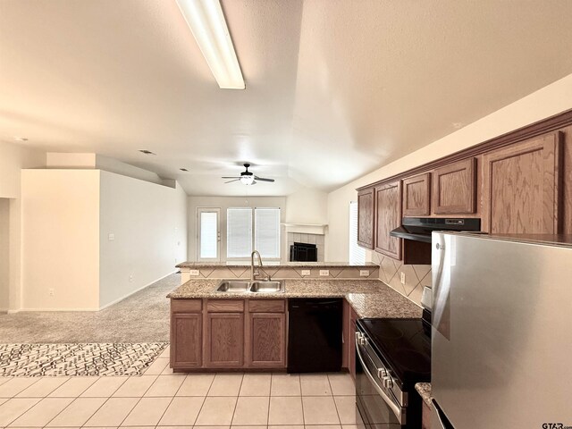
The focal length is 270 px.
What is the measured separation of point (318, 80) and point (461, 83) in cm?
86

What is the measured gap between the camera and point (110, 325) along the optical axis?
157 inches

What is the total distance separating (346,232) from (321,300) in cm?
287

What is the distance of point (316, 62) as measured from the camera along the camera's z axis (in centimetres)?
163

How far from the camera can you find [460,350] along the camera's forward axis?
2.82 ft

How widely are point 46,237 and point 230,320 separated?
388 cm

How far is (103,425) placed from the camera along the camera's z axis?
2.12 meters

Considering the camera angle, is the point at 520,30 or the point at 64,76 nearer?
the point at 520,30

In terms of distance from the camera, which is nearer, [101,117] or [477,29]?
[477,29]

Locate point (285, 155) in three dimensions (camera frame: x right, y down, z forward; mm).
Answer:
(-8, -998, 4469)

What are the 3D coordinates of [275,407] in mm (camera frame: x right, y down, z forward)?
(-91, 1701, 2350)

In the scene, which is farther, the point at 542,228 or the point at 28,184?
the point at 28,184

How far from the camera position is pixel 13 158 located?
4.20m

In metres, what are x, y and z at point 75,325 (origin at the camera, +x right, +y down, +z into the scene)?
(-3.13, 1.65, 3.95)

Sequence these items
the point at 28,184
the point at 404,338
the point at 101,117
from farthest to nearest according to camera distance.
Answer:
the point at 28,184
the point at 101,117
the point at 404,338

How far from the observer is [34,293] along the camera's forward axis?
14.6ft

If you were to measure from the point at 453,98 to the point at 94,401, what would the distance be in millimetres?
3666

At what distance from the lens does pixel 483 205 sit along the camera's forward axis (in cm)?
132

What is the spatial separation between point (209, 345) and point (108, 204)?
11.2 ft

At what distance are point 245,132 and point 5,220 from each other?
14.3 feet

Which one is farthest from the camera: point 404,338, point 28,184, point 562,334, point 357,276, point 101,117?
point 28,184

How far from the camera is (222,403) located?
2387mm

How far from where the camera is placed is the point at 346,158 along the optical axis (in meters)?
3.46
